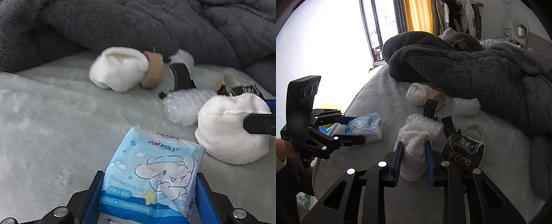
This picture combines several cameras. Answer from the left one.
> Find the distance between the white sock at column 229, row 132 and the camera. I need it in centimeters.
About 15.4 cm from the camera.
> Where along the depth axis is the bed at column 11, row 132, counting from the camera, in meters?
Around 0.142 m.
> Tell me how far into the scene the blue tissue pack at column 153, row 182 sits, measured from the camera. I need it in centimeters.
It's 10.2 cm away.
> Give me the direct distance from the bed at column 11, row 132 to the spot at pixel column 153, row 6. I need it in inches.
Somewhere around 12.2 in.
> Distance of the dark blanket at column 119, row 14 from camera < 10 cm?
no
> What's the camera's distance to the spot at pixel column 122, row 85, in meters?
It's 0.212 m away.
